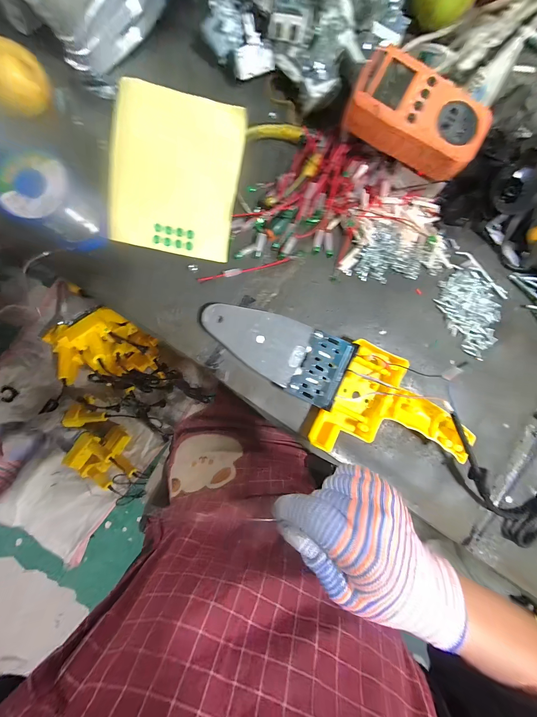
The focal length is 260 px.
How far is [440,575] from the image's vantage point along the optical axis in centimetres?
18.9

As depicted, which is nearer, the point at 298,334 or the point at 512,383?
the point at 298,334

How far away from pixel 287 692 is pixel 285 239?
363mm

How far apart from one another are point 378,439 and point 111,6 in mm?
528

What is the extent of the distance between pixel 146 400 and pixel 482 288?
3.532ft

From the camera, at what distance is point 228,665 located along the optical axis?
16.4 centimetres

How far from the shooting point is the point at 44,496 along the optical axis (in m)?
1.009

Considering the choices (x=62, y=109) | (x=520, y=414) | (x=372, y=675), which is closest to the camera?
(x=372, y=675)

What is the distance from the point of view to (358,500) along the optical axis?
0.615 feet

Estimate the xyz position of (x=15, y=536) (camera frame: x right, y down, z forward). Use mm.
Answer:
(-1008, 708, 1039)

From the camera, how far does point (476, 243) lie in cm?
31.7

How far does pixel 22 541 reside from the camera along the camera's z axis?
102.4cm

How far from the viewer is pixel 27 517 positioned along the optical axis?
1002 mm

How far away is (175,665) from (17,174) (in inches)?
15.29

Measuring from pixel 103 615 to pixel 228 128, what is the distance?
43.0cm

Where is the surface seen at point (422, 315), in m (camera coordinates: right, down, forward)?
(0.186, -0.051, 0.314)

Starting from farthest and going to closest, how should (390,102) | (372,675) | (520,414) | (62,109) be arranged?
(520,414)
(62,109)
(390,102)
(372,675)

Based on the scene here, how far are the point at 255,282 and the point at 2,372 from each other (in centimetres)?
126.6

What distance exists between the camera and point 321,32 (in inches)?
10.48

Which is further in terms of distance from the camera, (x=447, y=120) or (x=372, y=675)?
(x=447, y=120)

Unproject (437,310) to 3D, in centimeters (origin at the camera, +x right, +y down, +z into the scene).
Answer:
(20.4, -5.8, 31.5)

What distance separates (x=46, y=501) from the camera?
1.012 m

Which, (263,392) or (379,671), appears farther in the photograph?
(263,392)
